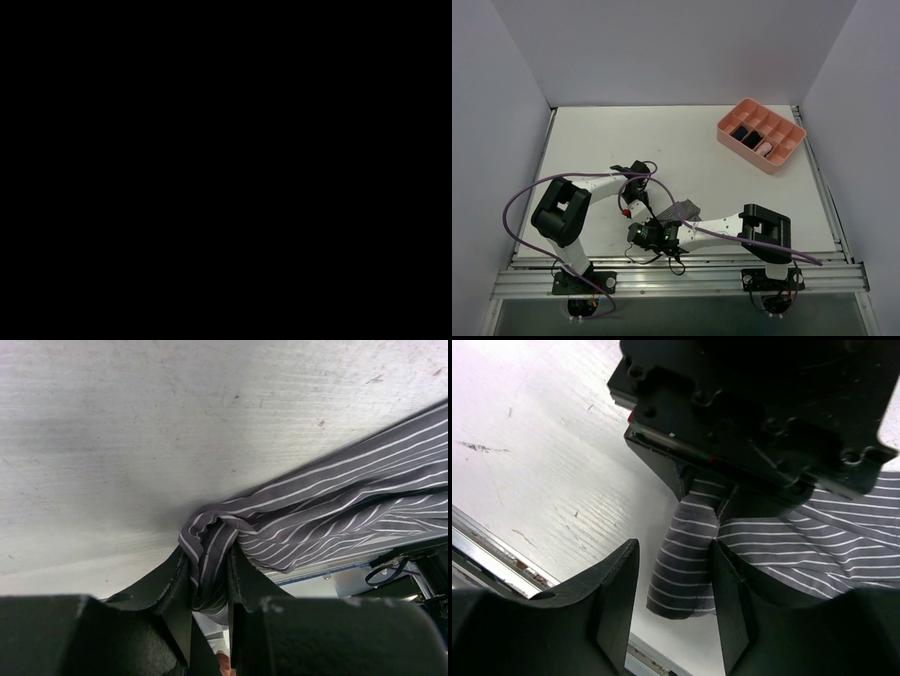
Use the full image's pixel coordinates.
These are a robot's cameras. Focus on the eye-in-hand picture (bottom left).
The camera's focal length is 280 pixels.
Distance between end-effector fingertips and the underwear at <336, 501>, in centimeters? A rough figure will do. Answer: approximately 7 cm
